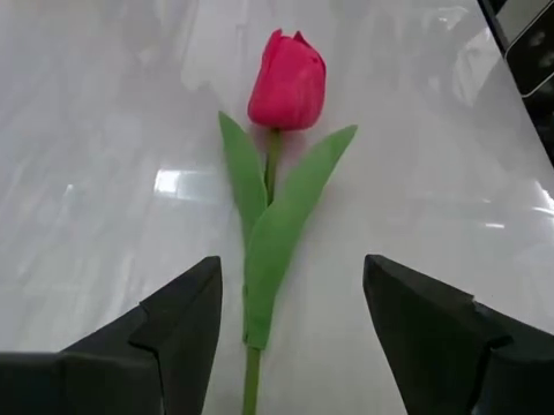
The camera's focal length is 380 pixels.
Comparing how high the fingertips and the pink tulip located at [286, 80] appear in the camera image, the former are lower.
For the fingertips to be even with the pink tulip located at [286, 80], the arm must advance 0.07 metres.
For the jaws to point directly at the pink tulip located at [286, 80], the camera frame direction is up.
